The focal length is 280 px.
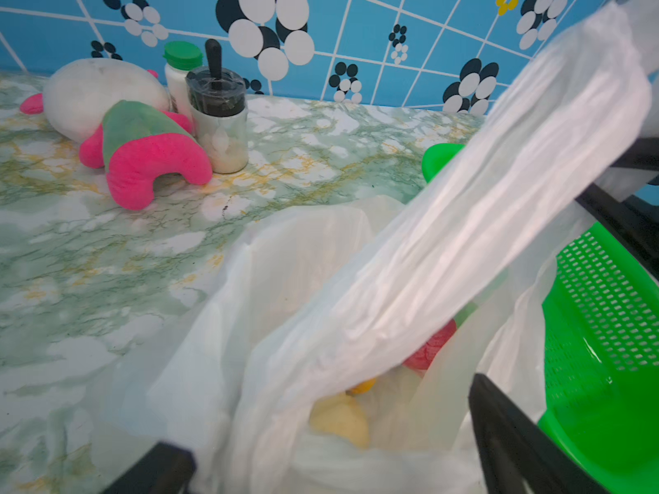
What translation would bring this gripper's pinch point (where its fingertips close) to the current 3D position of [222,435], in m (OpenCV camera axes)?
(-0.040, 0.009, -0.005)

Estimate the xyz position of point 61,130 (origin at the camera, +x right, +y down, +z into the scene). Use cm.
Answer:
(-29.6, -12.2, 32.8)

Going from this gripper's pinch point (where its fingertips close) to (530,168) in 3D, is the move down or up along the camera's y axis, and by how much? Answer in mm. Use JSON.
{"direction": "up", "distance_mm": 63}

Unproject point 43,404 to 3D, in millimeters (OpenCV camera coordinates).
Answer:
(-216, 111, 241)

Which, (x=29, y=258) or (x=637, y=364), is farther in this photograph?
(x=637, y=364)

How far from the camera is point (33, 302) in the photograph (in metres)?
0.274

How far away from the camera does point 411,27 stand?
1.659ft

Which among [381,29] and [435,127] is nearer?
[381,29]

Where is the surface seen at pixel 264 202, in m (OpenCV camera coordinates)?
(-0.086, -0.059, 0.382)

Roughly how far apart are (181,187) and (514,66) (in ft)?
2.518

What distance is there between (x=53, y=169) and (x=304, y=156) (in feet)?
0.990

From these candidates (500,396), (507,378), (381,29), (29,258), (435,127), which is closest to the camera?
(500,396)

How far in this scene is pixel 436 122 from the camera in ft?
1.980

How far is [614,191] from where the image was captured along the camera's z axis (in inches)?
4.68

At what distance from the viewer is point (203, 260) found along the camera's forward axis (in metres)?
0.324

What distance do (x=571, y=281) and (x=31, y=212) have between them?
2.264ft

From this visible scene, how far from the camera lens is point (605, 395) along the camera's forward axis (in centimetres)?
33.2

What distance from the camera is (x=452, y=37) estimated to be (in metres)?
0.536

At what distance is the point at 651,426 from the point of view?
0.302m

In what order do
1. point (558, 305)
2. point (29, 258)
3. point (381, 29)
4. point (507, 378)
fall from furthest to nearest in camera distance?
point (381, 29), point (558, 305), point (29, 258), point (507, 378)

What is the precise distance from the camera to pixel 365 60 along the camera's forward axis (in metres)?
0.536

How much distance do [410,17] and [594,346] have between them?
1.958 feet

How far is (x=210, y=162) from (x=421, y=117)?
0.468 metres

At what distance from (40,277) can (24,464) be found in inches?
5.57

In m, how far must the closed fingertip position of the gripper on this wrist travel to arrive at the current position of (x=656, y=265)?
0.144

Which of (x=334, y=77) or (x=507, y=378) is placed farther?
(x=334, y=77)

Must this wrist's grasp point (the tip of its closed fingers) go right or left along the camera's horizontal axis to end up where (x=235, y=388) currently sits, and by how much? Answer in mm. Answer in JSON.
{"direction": "left", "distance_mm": 39}
